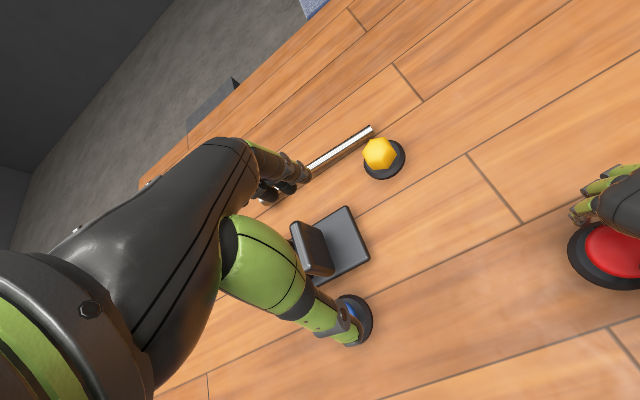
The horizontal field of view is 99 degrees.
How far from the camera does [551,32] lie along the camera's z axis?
0.42 metres

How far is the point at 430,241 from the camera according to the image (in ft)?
1.36

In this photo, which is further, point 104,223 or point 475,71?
point 475,71

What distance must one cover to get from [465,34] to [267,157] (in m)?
0.52

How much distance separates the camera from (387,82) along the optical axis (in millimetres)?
554

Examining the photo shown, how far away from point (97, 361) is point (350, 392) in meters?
0.45

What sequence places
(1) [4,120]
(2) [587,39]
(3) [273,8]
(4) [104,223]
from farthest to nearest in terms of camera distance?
(1) [4,120]
(3) [273,8]
(2) [587,39]
(4) [104,223]

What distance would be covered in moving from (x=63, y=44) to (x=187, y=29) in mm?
2385

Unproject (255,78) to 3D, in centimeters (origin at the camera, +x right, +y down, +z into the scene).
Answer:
(-19.3, -36.3, 82.4)

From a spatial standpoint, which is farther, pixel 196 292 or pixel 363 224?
pixel 363 224

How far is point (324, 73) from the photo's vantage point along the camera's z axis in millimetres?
665

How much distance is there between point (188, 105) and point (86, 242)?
3141mm

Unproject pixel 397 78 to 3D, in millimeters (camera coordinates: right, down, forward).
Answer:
(153, -239, 544)

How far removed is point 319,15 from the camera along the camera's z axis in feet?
2.46

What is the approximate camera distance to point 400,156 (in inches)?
18.60

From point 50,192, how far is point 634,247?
6.38m

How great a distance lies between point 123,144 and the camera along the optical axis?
11.226 feet

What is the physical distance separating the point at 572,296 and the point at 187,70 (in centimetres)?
362.3

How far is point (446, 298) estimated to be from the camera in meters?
0.38

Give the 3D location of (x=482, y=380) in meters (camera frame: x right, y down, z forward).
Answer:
(0.197, 0.218, 0.334)

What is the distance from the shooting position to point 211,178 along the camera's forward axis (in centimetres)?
10.2

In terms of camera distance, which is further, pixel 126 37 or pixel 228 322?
pixel 126 37

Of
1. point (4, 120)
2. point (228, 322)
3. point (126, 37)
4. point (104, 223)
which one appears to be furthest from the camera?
point (4, 120)
